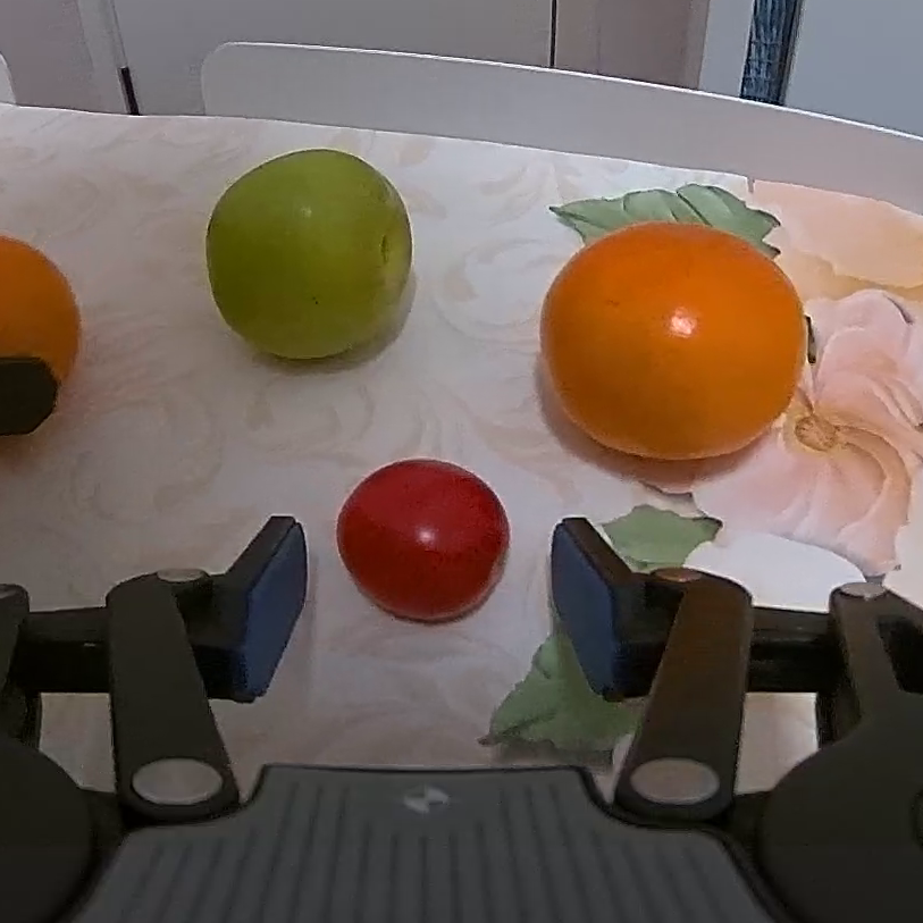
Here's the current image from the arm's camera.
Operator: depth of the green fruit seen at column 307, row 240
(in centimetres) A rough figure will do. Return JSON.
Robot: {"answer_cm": 20}
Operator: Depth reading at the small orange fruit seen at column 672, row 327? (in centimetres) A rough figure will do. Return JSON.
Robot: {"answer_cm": 17}
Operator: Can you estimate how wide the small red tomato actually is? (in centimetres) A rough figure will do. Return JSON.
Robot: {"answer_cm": 3}
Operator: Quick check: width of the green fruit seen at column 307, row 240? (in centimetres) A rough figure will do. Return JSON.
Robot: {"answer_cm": 5}
